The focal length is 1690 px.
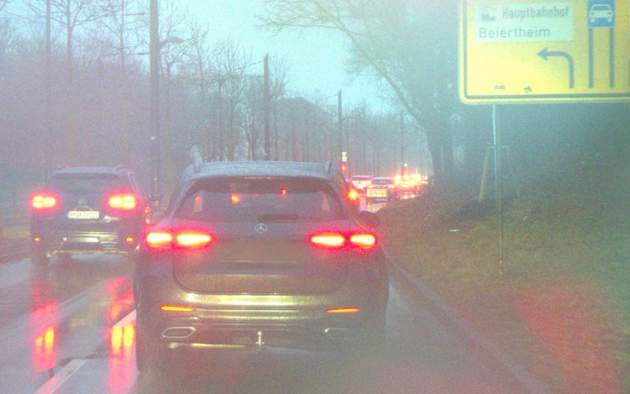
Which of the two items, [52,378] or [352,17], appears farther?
[352,17]

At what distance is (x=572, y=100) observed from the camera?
20.8 metres

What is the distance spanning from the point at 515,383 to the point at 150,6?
419 inches

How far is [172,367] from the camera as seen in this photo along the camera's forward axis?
451 inches

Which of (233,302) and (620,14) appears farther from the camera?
(620,14)

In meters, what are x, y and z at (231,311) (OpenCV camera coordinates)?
(-0.56, 0.77, 11.44)

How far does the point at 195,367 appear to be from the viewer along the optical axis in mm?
11386

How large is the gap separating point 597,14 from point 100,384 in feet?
36.3

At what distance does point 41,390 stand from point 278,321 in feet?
5.48

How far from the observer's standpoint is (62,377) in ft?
36.8

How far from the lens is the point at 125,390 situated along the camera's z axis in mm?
11400

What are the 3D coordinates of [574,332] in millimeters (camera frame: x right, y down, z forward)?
(2166, 1125, 14196)

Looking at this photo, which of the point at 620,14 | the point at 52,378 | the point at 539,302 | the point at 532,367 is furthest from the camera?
the point at 620,14

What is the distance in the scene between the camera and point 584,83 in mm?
20761

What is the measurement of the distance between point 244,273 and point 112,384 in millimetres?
1165

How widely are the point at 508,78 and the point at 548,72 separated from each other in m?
0.49

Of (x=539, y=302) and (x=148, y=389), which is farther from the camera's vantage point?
(x=539, y=302)

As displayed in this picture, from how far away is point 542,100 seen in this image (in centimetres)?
2081

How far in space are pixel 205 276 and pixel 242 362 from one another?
0.63 m

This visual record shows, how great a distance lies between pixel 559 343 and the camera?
1365cm

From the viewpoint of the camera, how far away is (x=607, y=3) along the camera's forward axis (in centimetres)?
2072

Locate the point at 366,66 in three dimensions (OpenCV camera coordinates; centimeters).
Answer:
(64, -160, 2099)

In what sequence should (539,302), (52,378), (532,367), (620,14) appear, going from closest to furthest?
(52,378) < (532,367) < (539,302) < (620,14)
